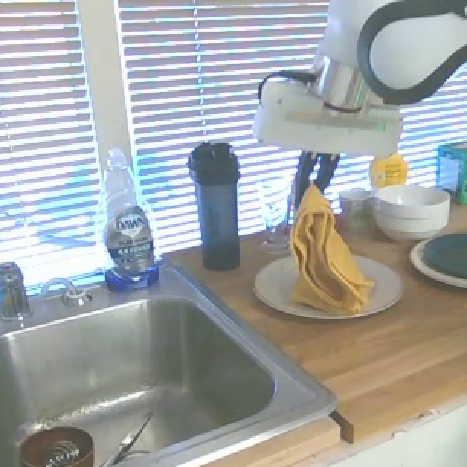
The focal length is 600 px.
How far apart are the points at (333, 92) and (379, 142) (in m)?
0.116
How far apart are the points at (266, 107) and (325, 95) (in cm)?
7.5
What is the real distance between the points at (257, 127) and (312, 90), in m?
0.082
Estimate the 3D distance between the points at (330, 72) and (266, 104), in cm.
8.8
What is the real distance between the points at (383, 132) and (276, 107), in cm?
15.6
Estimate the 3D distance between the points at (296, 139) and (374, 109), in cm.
10.4
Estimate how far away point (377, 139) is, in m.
0.809
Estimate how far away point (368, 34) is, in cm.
60.9
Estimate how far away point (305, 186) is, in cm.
84.1
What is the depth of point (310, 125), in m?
0.777
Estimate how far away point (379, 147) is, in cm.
81.7
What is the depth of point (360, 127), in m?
0.794
